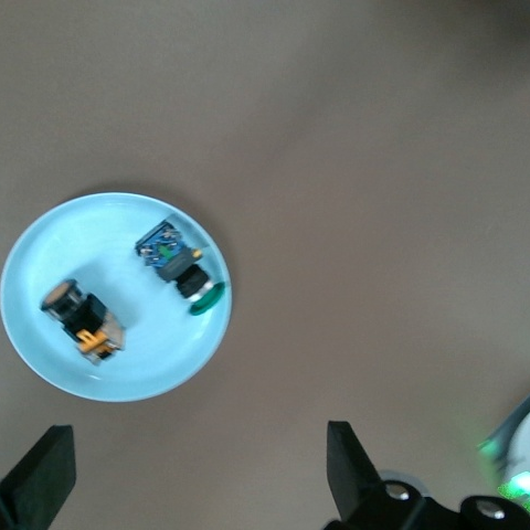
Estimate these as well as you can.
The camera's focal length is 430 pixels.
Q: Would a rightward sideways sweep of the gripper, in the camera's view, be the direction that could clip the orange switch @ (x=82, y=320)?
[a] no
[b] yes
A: [a]
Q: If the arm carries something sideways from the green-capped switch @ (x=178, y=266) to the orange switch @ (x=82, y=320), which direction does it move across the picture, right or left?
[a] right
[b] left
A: [b]
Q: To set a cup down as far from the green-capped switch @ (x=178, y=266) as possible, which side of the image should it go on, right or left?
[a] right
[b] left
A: [a]
